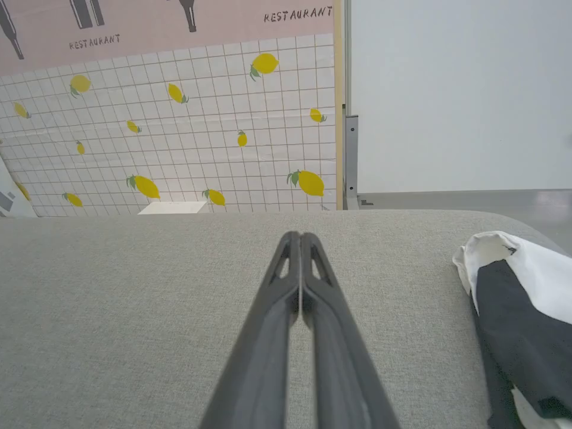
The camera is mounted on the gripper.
Query: Estimate depth: the point at x=348, y=100.
[A] 88.5 centimeters [B] 18.5 centimeters [C] 40.5 centimeters
Result: A
Query: Camera distance of the point at x=165, y=388?
[A] 42.9 centimeters [B] 10.6 centimeters [C] 5.3 centimeters [D] 21.3 centimeters
Result: D
Query: Along the viewing direction, how far away is the point at x=457, y=37?
[A] 76.4 centimeters [B] 50.8 centimeters
Result: A
Query: Judging from the image, how far is the point at x=419, y=186 from the point at x=348, y=100?
[A] 37.1 centimeters [B] 12.2 centimeters [C] 21.3 centimeters
Result: A
Query: what depth is the point at x=407, y=281 at
[A] 30.1 centimeters [B] 96.9 centimeters [C] 54.1 centimeters [D] 173.9 centimeters
Result: A
